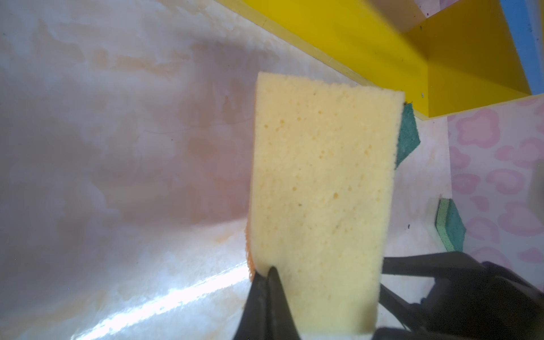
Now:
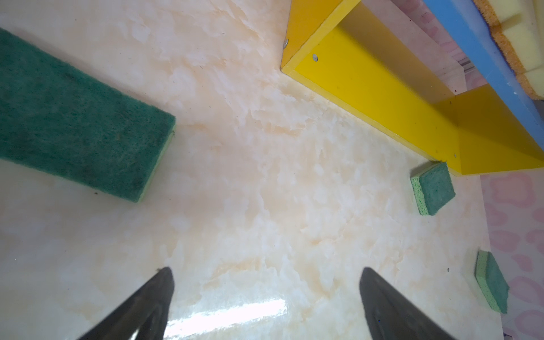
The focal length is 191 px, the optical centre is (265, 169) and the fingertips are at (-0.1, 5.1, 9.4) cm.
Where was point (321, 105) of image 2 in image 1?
[222, 21]
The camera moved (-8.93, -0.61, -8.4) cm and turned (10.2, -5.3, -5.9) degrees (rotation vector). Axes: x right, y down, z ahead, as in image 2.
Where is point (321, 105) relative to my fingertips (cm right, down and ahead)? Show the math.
Match in image 1: (222, 21)
Lens distortion: small
Corrected for the turn = (222, 21) rotated by (-10.2, 5.3, 5.9) degrees = (256, 68)
Parallax in x = 256 - 321 = -65 px
Pixels from centre = 256 - 265 = -9 px
Depth = (focal length * move right - pixels from centre * move ahead) / parallax = (191 * (-8.93) - (-9) * (-8.4)) / (-65) = (-1705.63 - 75.6) / (-65) = -1781.23 / (-65) = 27.4 cm
Right of the camera ≈ 8.1 cm
Down from the camera ≈ -8.7 cm
Offset = (right, down, depth) - fingertips = (8.1, -8.7, 27.4) - (-0.1, 5.1, 9.4) = (8.2, -13.8, 18.0) cm
Between the fingers? no
